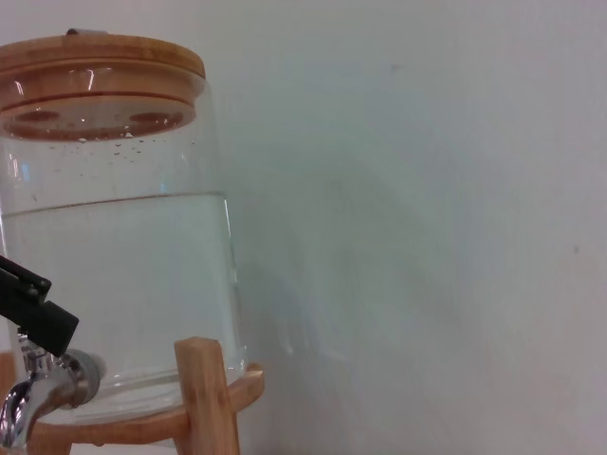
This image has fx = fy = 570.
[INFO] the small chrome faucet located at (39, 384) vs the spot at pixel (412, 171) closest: small chrome faucet located at (39, 384)
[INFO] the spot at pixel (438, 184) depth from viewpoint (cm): 42
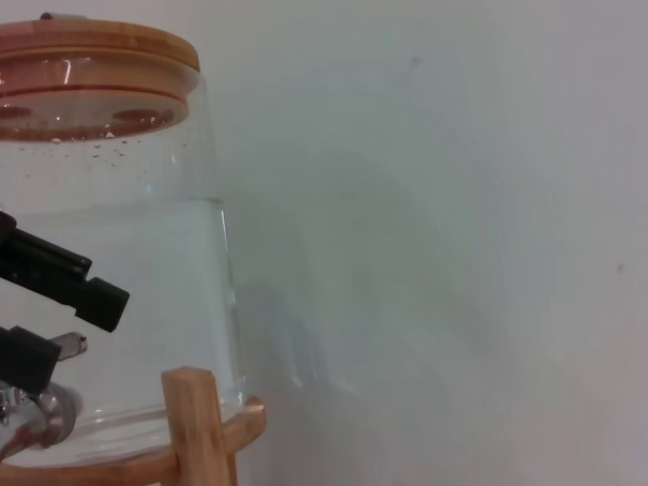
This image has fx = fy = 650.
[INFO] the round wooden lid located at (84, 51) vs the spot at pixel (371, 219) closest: round wooden lid located at (84, 51)
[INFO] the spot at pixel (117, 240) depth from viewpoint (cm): 34
